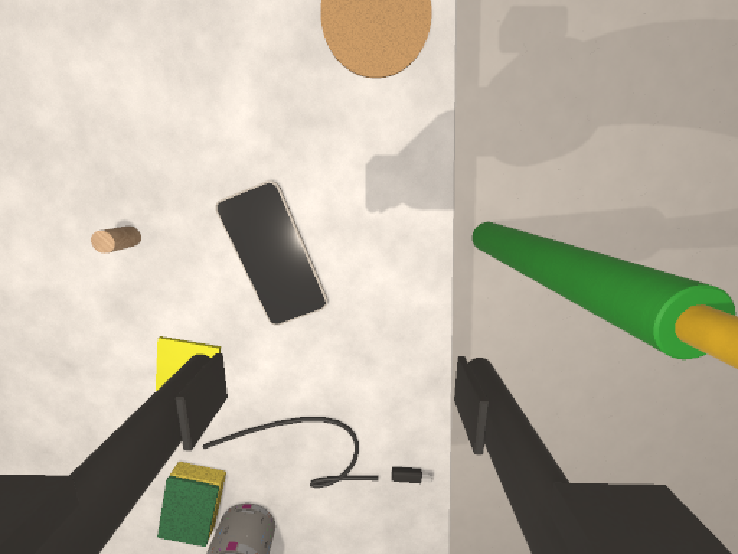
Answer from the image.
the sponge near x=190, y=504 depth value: 42.8 cm
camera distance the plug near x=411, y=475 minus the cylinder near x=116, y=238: 10.7 cm
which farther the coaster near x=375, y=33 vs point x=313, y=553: Point x=313, y=553
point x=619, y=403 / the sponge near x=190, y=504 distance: 134.4 cm
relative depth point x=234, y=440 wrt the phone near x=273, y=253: 7.0 cm
